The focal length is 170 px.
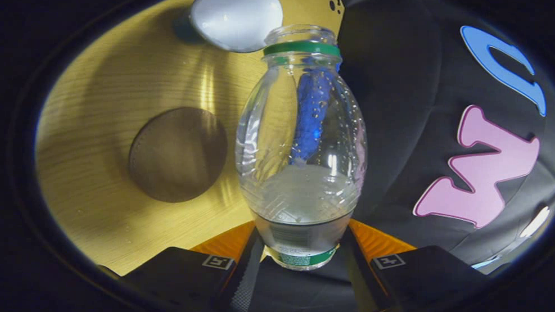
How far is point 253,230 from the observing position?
0.12 m

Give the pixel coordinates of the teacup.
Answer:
(236,16)

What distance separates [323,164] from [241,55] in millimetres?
167

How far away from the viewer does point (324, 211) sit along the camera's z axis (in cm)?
8.2

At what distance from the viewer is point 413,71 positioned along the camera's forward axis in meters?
0.25

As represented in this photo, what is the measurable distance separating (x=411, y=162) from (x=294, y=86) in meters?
0.39

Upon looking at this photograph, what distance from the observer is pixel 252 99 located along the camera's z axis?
8.1 centimetres

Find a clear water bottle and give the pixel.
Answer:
(301, 140)

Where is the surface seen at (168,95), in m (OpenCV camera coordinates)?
(-0.090, -0.056, 0.104)

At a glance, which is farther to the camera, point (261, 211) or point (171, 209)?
point (171, 209)

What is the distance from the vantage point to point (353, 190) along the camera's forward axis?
82mm

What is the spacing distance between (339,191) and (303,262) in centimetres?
7.9

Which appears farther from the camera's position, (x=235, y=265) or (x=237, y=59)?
(x=237, y=59)

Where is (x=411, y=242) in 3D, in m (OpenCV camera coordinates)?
(0.382, 0.288, 0.307)

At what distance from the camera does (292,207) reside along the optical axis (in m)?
0.08

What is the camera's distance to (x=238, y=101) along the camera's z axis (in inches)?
7.20

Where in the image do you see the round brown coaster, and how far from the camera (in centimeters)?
[176,153], 13.3 centimeters

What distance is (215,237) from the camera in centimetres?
10.6

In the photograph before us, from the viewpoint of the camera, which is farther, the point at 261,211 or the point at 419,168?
the point at 419,168

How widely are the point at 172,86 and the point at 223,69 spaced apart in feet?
0.20
